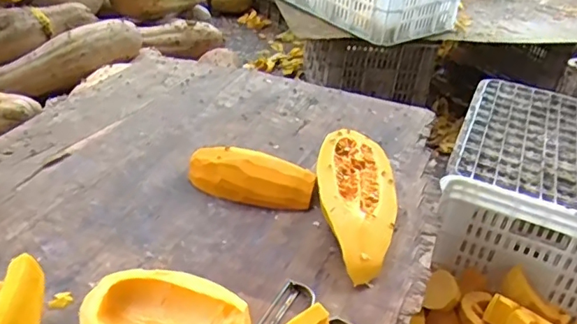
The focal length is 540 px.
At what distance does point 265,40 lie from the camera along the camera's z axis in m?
2.159

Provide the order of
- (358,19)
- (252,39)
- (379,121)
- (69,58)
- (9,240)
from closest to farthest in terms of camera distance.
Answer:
(9,240) → (379,121) → (69,58) → (358,19) → (252,39)

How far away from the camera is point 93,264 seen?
0.662 meters

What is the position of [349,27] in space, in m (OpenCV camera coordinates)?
(0.177, -0.389, 1.552)

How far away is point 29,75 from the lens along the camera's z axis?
1269mm

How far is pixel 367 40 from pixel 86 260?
1047 mm

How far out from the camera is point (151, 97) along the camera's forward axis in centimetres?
106.3

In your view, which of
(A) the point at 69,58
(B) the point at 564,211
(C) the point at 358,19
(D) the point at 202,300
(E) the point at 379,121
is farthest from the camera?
(C) the point at 358,19

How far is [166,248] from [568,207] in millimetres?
651

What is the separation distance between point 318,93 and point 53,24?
774 millimetres

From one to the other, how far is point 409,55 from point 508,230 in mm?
716

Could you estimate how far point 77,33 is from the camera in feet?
4.436

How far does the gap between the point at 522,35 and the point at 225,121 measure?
0.979 m

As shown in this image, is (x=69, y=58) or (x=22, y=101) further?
(x=69, y=58)

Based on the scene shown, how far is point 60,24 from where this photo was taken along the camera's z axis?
4.649 feet

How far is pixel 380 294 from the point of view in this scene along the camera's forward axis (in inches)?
25.94

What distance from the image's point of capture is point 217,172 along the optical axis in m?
0.804

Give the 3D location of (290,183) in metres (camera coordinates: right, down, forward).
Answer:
(0.003, 0.032, 0.794)

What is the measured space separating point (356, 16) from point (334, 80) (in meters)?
0.215

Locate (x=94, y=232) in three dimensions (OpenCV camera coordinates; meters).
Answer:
(-0.259, 0.094, 0.717)

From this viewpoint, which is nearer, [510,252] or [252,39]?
[510,252]

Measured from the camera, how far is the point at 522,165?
3.320 feet

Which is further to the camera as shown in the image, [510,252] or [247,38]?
[247,38]
